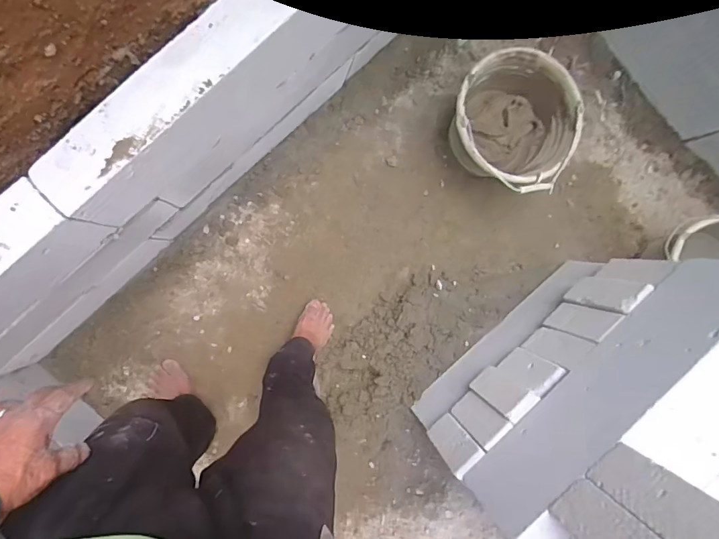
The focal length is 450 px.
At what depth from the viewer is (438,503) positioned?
4.170ft

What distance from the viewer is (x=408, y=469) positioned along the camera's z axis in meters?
1.25

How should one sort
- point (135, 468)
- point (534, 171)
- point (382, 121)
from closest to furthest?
point (135, 468)
point (534, 171)
point (382, 121)

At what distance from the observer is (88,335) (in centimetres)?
105.9

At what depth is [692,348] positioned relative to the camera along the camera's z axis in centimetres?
72.6

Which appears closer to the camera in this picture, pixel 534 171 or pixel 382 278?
pixel 534 171

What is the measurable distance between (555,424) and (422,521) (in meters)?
0.63

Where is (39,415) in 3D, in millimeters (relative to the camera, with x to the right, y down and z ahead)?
(-315, 144, 412)

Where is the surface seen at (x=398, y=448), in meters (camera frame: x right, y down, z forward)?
(0.102, 0.490, 1.244)

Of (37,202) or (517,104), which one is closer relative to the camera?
(37,202)

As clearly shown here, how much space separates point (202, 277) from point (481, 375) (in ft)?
2.37

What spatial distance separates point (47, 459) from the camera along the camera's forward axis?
40.1 centimetres

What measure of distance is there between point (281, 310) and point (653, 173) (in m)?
1.09

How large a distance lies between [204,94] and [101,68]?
12.4 centimetres

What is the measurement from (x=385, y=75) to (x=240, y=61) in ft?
2.34

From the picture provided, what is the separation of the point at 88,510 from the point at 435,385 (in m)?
0.93

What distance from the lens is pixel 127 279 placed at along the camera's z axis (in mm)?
1037

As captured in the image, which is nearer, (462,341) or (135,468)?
(135,468)

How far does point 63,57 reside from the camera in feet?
1.48

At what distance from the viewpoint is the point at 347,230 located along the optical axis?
3.945 ft

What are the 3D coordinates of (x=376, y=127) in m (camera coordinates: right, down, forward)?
(0.041, -0.381, 1.209)

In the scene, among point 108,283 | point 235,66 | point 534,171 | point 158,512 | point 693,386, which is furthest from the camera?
point 534,171

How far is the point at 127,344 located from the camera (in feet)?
3.56
